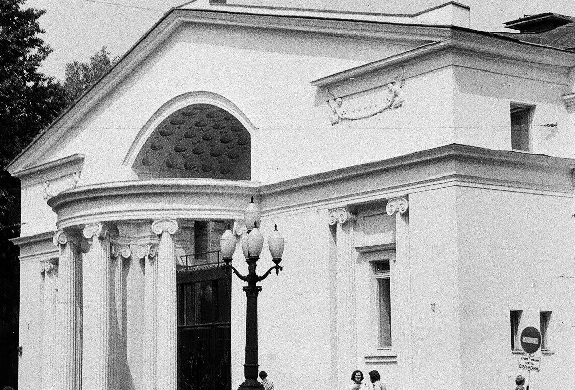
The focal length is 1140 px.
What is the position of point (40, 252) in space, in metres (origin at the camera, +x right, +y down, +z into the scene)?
(-9.16, 2.14, 41.92)

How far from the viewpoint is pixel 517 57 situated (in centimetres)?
2784

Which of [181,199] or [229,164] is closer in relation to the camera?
[181,199]

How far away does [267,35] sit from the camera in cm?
3200

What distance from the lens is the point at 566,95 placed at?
2880 centimetres

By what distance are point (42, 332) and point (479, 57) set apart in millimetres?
20617

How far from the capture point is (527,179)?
90.2 feet

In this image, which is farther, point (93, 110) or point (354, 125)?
point (93, 110)

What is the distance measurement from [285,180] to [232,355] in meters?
5.16

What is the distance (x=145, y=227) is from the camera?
32.9 meters

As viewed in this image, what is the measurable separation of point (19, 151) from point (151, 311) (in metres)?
20.0

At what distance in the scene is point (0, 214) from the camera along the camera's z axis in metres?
45.4

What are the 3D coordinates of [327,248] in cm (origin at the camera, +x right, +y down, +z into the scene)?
(105, 140, 2963)

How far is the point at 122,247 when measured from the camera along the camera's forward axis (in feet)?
112

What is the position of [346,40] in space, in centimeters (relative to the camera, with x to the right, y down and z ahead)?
(154, -406, 3010)

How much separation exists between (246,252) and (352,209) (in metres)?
5.47

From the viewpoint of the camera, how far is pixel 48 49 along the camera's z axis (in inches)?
2041

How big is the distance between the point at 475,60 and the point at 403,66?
1822 millimetres

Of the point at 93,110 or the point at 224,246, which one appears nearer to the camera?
the point at 224,246

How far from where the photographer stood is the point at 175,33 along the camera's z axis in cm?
3491

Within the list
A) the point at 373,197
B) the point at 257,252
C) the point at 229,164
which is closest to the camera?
the point at 257,252

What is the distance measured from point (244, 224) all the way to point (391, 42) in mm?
6510

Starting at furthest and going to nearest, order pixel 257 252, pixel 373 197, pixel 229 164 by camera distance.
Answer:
pixel 229 164
pixel 373 197
pixel 257 252
